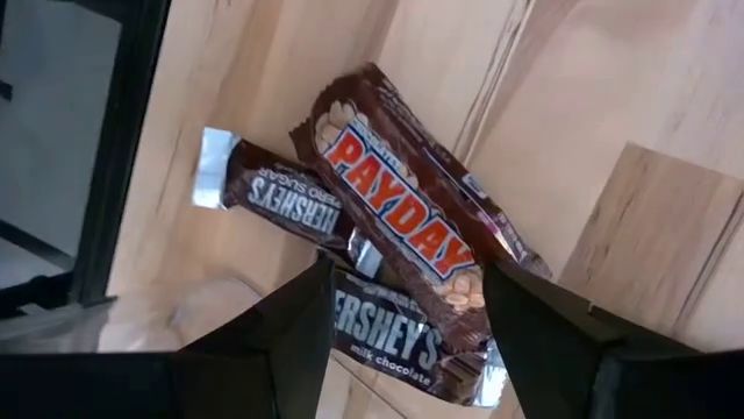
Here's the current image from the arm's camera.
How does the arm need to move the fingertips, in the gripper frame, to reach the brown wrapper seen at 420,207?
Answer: right: 0.1 inches, up: 0.5 inches, forward: 0.8 inches
